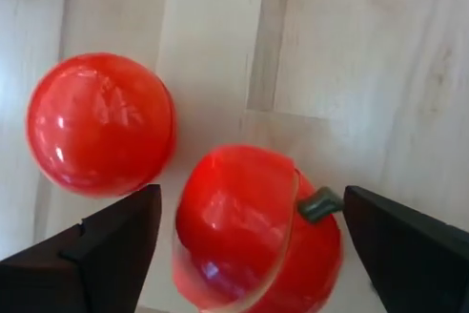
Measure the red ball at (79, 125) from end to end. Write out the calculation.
Actual span ≈ 5.1 cm
Opposite edges: (26, 125), (174, 125)
Span in the image = 174 − 26 = 148 px
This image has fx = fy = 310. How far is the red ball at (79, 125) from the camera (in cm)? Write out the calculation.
Depth = focal length × actual span / span in the image = 310 × 5.1 / 148 = 10.7 cm
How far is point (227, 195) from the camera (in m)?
0.092
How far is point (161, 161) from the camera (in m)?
0.115
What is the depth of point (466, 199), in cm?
12.6
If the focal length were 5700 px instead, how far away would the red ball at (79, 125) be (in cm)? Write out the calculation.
Depth = focal length × actual span / span in the image = 5700 × 5.1 / 148 = 196.4 cm
